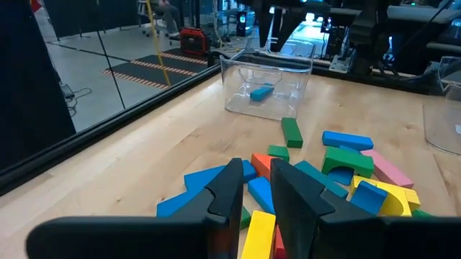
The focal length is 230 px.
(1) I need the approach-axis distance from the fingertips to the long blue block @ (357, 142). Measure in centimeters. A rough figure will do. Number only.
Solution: 24
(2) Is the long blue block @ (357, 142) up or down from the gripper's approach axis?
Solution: down
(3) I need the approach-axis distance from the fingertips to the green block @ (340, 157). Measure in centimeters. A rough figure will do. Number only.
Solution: 18
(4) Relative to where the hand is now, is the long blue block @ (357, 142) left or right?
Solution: right
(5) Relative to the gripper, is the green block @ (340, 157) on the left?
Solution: No.
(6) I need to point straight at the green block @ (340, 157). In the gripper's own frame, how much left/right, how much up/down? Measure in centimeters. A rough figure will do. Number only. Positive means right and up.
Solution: (13, -8)
